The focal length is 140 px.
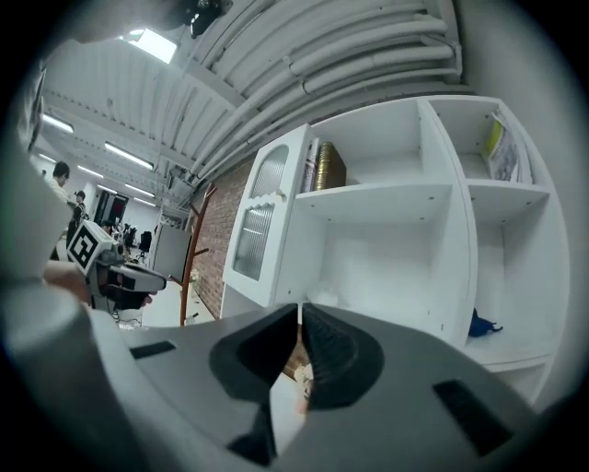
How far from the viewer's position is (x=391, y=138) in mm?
400

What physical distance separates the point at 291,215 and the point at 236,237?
26.4 cm

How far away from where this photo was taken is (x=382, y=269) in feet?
1.35

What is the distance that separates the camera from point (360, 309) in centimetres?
41.6

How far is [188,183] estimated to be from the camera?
8.673 ft

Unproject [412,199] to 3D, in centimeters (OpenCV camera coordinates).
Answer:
(26.3, -8.1, 26.0)

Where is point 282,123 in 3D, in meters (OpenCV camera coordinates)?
(-0.151, -1.061, 1.119)

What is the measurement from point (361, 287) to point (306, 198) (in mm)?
347

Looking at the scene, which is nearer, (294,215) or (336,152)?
(294,215)

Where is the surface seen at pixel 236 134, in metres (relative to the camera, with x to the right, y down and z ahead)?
(-0.643, -1.065, 1.211)

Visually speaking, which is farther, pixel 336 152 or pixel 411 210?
pixel 336 152

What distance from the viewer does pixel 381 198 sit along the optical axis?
0.972 ft

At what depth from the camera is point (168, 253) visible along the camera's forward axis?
171.6 cm

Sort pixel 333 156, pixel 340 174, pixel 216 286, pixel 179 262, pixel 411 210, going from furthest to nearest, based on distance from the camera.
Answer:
1. pixel 179 262
2. pixel 216 286
3. pixel 340 174
4. pixel 333 156
5. pixel 411 210

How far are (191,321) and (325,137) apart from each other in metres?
1.14

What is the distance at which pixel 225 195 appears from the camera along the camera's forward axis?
1.61 m

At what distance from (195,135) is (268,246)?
2.62 m

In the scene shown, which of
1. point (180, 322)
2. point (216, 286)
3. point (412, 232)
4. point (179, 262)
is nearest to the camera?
point (412, 232)

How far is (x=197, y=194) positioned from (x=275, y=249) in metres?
3.72

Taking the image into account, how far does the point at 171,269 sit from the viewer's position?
173.0cm

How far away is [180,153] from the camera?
2.11 meters

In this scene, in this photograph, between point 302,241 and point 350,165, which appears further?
point 350,165

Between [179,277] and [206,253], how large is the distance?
3.321 ft
